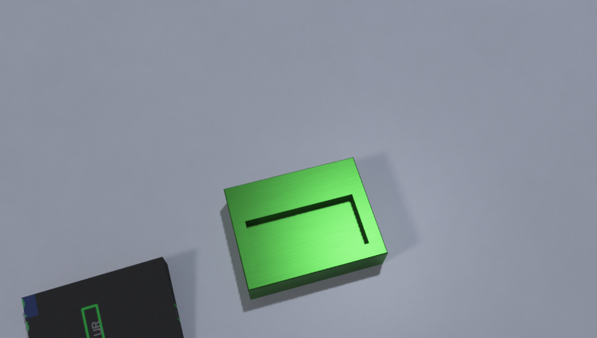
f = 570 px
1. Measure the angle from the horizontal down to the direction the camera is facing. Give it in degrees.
64
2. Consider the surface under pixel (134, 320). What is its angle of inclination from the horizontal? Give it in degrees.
12
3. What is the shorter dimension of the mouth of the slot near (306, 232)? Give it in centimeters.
3
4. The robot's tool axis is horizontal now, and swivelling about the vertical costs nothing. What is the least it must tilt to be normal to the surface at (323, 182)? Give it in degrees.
90
